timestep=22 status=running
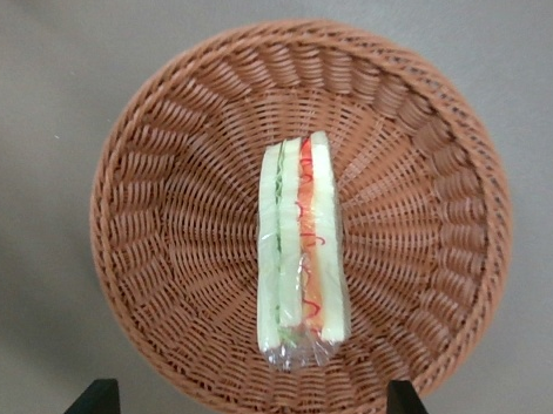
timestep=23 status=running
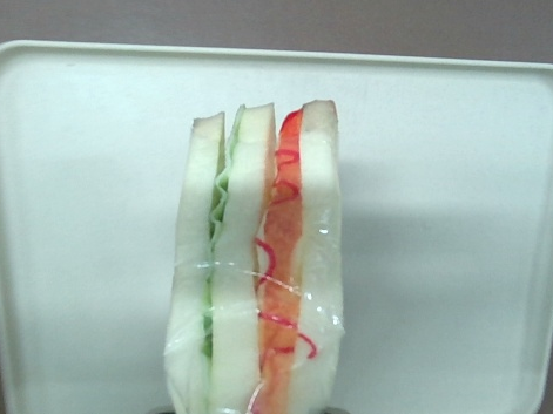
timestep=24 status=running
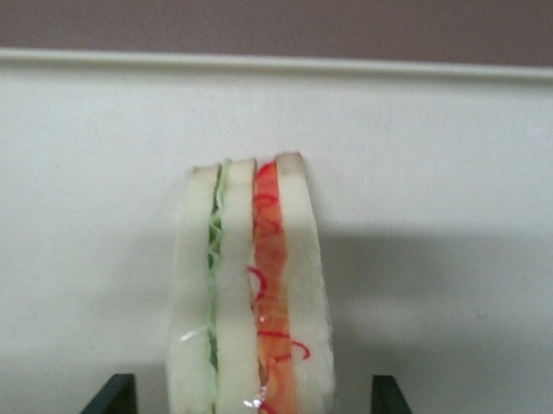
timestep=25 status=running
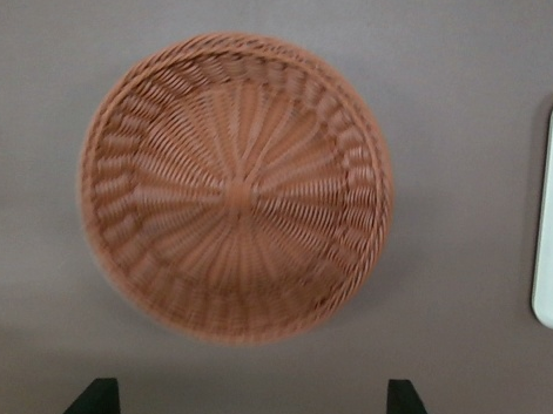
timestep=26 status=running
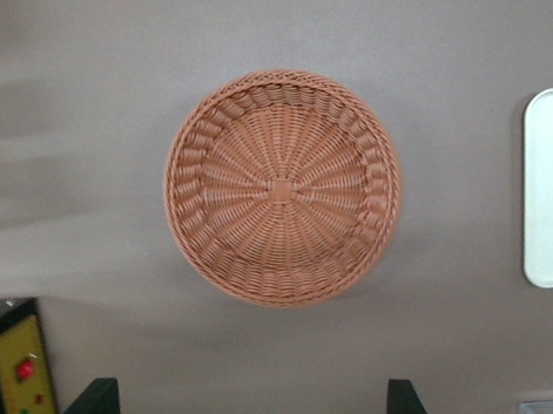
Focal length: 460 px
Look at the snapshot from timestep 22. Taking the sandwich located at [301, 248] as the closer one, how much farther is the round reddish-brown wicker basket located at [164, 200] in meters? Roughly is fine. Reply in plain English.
The depth of the round reddish-brown wicker basket located at [164, 200] exceeds that of the sandwich located at [301, 248] by 0.10 meters.
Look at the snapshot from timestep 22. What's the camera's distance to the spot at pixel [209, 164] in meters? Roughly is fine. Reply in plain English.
The depth of the spot at pixel [209, 164] is 0.36 meters.
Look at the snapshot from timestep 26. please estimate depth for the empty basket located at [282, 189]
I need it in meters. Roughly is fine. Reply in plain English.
Relative to the camera, the empty basket located at [282, 189] sits at a depth of 0.61 meters.
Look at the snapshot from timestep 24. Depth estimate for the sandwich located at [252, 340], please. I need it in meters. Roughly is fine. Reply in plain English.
The sandwich located at [252, 340] has a depth from the camera of 0.13 meters.
